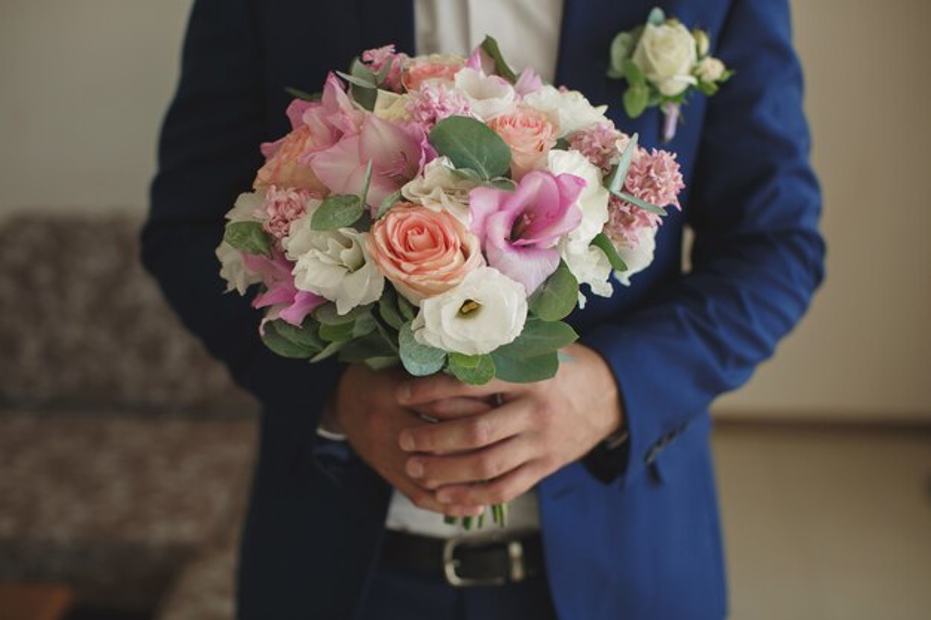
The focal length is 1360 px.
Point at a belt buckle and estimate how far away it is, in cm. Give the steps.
Pixel: (472, 582)
Endpoints: (443, 562), (524, 565)
Size in the image = sqrt((524 - 443)^2 + (565 - 562)^2) = 81 px
True size ≈ 6.2 cm
Distance = focal length * true size / size in the image = 1360 * 6.2 / 81 = 104.1 cm
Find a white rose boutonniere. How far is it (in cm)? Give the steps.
Pixel: (664, 67)
Endpoints: (610, 57), (729, 78)
Size in the image = sqrt((729 - 610)^2 + (78 - 57)^2) = 121 px
True size ≈ 8.6 cm
Distance = focal length * true size / size in the image = 1360 * 8.6 / 121 = 96.7 cm
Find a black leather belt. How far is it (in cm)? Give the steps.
Pixel: (467, 556)
Endpoints: (381, 552), (542, 561)
Size in the image = sqrt((542 - 381)^2 + (561 - 552)^2) = 161 px
True size ≈ 12.3 cm
Distance = focal length * true size / size in the image = 1360 * 12.3 / 161 = 103.9 cm
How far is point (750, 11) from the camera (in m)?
1.019
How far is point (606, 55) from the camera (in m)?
0.993
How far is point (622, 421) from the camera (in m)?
0.988
